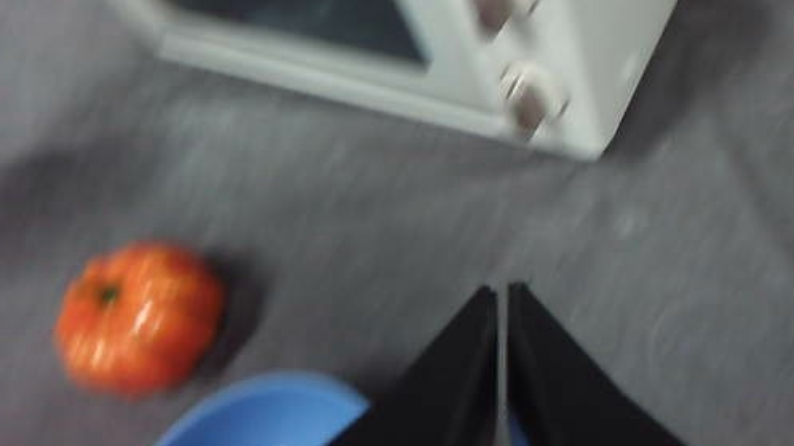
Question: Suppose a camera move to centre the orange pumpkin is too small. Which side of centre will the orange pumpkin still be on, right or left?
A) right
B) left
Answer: B) left

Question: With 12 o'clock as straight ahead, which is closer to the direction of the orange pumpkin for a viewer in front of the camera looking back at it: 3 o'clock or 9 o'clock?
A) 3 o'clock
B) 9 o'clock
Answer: A) 3 o'clock

